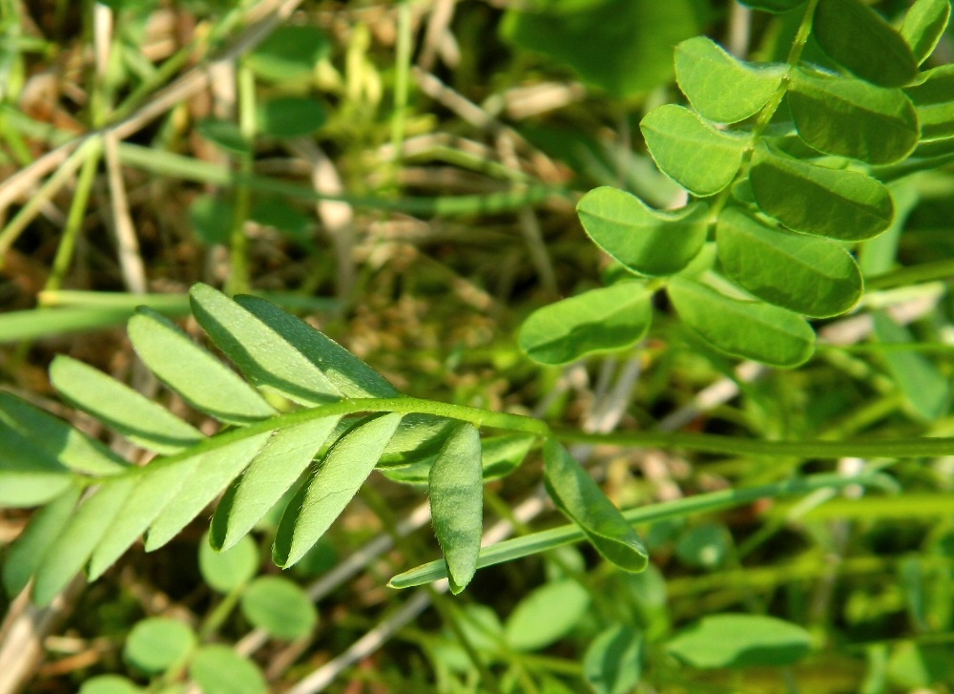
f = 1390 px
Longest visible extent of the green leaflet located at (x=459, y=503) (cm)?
It's about 1.5 centimetres long.
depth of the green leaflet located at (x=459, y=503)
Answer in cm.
I'd say 12.2 centimetres.
